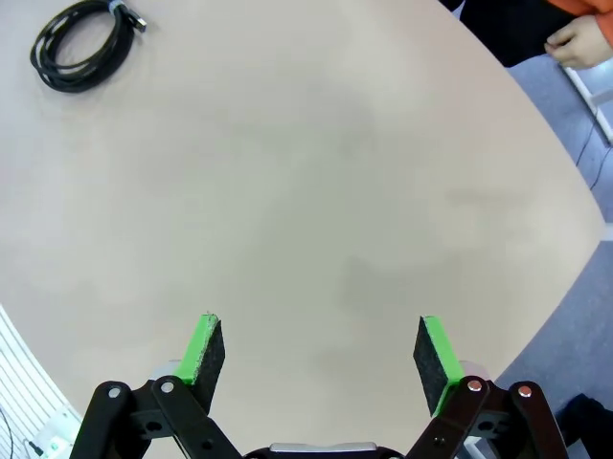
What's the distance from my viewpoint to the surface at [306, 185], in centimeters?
About 29.8 centimeters.

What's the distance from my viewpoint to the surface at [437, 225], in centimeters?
About 30.2 centimeters.

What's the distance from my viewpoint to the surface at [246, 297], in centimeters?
About 29.6 centimeters.

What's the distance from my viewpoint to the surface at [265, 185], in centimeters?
About 29.6 centimeters.

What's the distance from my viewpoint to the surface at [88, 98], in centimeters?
About 28.9 centimeters.

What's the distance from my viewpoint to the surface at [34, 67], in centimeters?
About 28.6 centimeters.

